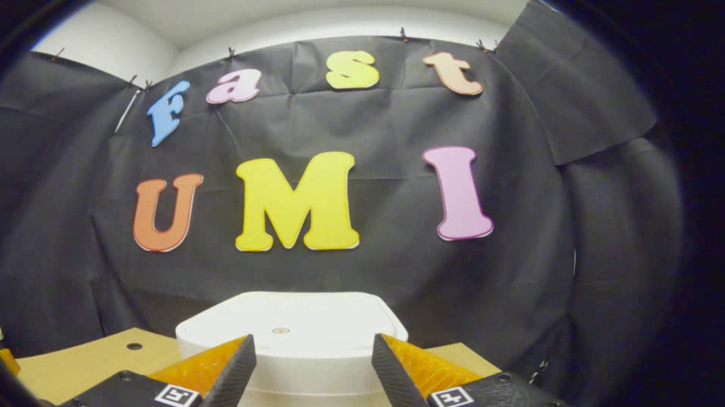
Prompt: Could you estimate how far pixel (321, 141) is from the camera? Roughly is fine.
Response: 72 centimetres

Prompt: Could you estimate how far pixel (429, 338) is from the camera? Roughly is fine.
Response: 59 centimetres

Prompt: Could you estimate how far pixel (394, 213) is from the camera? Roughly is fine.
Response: 65 centimetres

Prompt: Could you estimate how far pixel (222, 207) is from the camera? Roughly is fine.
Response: 65 centimetres

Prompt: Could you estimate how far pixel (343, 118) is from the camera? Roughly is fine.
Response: 75 centimetres

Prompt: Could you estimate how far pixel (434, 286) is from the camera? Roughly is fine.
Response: 60 centimetres

